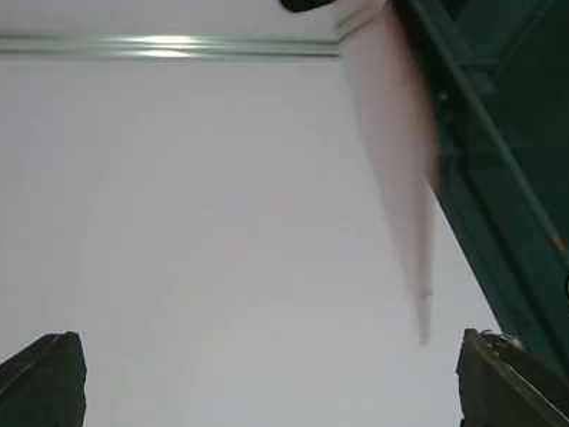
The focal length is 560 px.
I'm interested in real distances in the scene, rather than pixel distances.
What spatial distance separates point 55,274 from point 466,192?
9.102 feet

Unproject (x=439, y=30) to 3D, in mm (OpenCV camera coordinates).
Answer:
(820, -969, 2926)

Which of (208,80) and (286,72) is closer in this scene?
(208,80)

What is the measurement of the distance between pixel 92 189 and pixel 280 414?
0.328 m

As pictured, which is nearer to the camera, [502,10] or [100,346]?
[100,346]

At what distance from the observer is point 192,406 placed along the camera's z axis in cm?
56.6

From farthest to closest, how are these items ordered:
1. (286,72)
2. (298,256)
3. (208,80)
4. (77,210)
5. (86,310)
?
(286,72) → (208,80) → (298,256) → (77,210) → (86,310)

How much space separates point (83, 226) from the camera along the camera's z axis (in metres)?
0.629

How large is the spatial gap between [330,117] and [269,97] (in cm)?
9.6

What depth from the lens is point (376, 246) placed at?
0.736 meters

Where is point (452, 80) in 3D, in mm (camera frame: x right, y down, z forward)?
(860, -683, 2860)

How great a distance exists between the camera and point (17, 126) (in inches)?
26.43

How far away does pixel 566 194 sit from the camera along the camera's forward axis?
8.202 ft

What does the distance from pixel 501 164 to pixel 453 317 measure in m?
2.340

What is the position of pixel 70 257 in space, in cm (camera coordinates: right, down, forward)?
(-23.2, 4.8, 60.7)

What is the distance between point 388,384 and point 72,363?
1.931 ft

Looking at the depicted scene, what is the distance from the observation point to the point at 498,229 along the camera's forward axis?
2.929 m

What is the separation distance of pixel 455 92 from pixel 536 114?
18.37 inches

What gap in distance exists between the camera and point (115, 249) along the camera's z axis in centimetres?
62.6

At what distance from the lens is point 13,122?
673 mm

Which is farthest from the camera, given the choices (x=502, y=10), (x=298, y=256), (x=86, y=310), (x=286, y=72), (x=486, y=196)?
(x=486, y=196)

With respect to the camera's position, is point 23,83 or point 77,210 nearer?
point 77,210

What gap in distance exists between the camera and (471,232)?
2.970m
